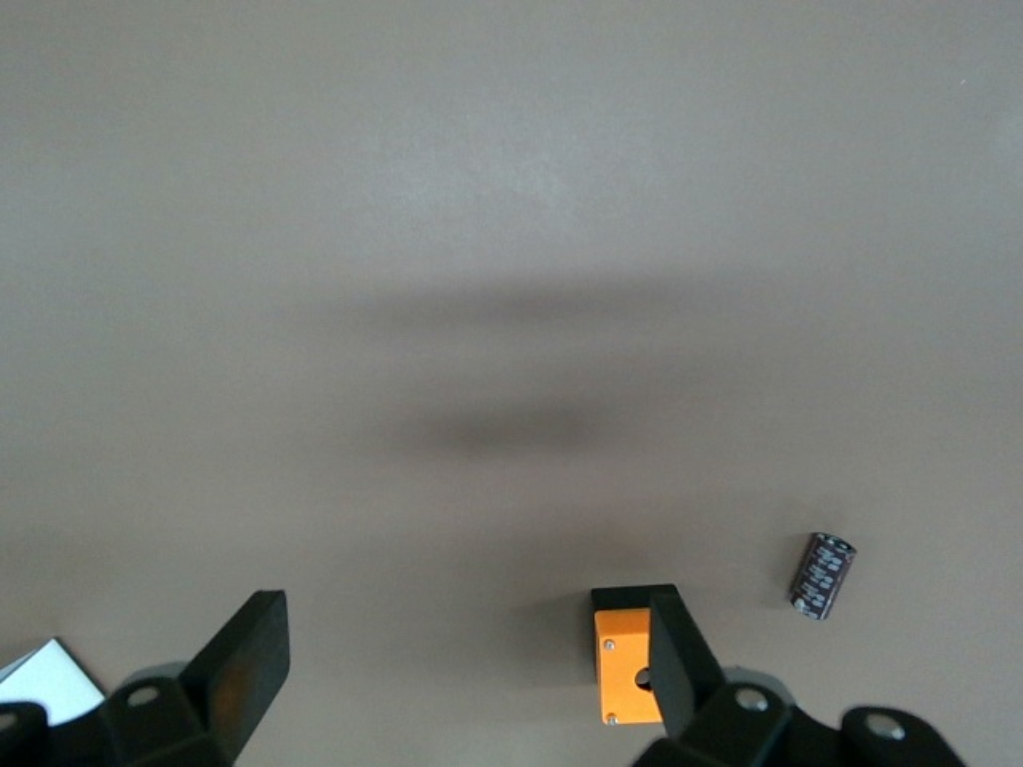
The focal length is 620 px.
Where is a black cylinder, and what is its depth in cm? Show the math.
Location: (823, 576)
Edges: (804, 614), (836, 537)
Span in pixels = √((836 − 804)² + (614 − 537)²) = 83 px
True span ≈ 6.6 cm
Distance = focal length × true span ÷ span in pixels = 620 × 6.6 ÷ 83 = 49.3 cm
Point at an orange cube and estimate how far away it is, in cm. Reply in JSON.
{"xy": [624, 670], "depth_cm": 45.9}
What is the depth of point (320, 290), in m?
0.450
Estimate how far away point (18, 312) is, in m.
0.455
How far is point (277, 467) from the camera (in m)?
0.484
